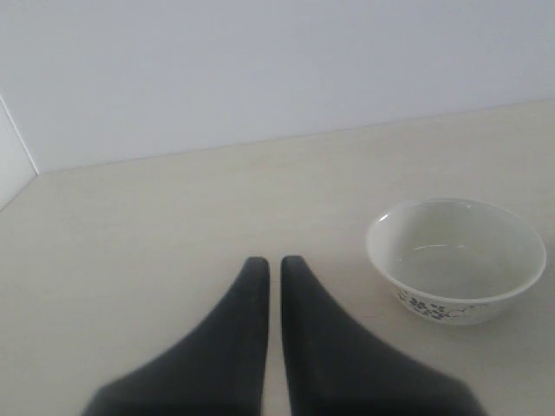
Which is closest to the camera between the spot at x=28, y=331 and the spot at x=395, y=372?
the spot at x=395, y=372
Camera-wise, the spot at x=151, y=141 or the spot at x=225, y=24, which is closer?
the spot at x=225, y=24
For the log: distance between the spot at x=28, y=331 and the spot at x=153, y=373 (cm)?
41.9 centimeters
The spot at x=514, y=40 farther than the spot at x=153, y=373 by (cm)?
55.2 centimeters
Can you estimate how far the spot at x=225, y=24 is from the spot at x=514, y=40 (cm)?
41.3 centimeters
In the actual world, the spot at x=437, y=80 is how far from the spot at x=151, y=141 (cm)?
45.9 centimeters
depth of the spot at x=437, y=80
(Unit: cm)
64.8 centimeters
